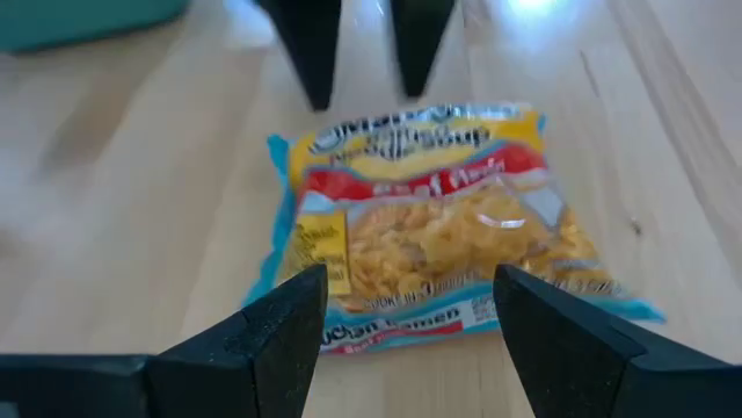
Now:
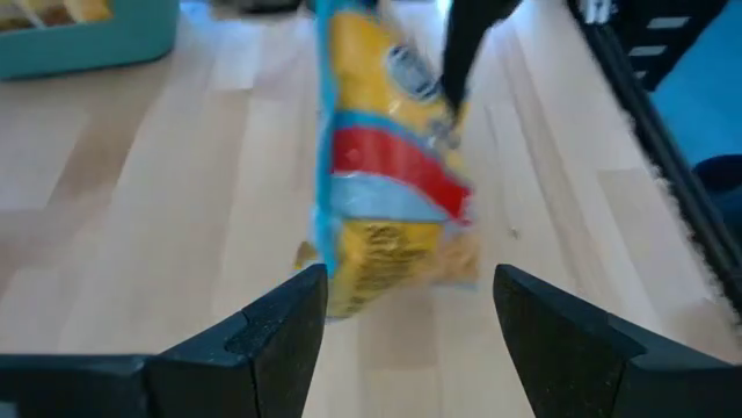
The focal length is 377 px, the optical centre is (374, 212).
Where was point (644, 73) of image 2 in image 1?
out of view
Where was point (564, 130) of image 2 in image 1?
[709, 72]
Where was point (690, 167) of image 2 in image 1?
out of view
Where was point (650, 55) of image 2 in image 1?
out of view
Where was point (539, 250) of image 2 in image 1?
[684, 251]
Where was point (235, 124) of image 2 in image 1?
[245, 87]
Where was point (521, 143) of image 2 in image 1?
[638, 93]
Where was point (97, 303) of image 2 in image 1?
[50, 308]
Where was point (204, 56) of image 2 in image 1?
[219, 15]
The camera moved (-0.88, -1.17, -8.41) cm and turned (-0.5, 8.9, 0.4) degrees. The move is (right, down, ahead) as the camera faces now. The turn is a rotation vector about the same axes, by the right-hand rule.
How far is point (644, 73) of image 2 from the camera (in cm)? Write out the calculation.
Match in image 1: out of view, so can't triangulate
Estimated depth ≈ 56.8 cm
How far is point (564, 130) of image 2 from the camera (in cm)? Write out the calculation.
Match in image 1: (709, 72)
Lens distortion: small
Corrected for the turn = (709, 72) rotated by (0.5, -8.9, -0.4) degrees = (616, 82)
Shift in x = 616 - 564 = 52 px
Pixels from centre = 616 - 374 = 242 px
Depth = (focal length · move right - pixels from centre · move ahead) / shift = (377 · (-0.88) - 242 · (-8.41)) / 52 = (-331.76 - (-2035.22)) / 52 = 1703.46 / 52 = 32.8 cm
